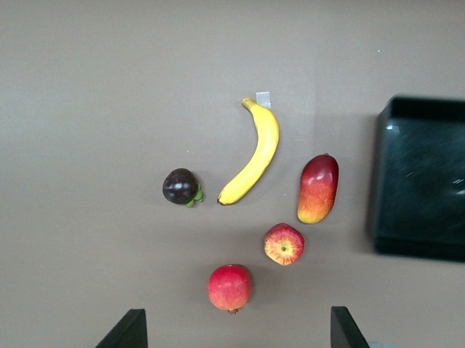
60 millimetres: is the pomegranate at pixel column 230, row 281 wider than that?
Yep
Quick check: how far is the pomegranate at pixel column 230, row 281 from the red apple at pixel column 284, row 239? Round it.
Looks like 12 centimetres.
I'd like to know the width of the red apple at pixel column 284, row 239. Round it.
Close to 7 centimetres.
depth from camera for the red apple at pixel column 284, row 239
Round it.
The depth is 52 centimetres.
